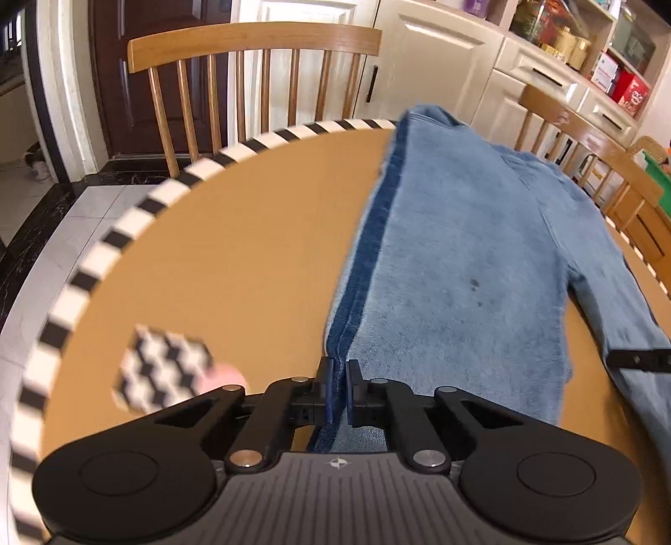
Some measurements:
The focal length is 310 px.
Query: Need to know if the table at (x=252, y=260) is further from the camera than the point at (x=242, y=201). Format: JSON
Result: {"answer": false}
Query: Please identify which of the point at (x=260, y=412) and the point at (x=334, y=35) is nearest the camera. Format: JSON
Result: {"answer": "point at (x=260, y=412)"}
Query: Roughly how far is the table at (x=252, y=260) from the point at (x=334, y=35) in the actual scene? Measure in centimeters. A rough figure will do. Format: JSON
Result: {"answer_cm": 60}
